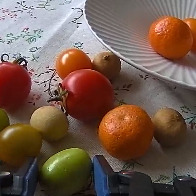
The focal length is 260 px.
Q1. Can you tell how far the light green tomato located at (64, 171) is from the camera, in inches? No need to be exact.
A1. roughly 5 in

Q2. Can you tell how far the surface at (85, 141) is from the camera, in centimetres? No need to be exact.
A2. roughly 18 cm

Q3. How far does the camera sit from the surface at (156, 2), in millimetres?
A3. roughly 289 mm

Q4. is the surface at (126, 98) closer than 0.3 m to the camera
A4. yes

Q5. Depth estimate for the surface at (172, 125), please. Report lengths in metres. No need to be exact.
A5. roughly 0.17 m

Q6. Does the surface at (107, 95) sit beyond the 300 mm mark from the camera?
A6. no

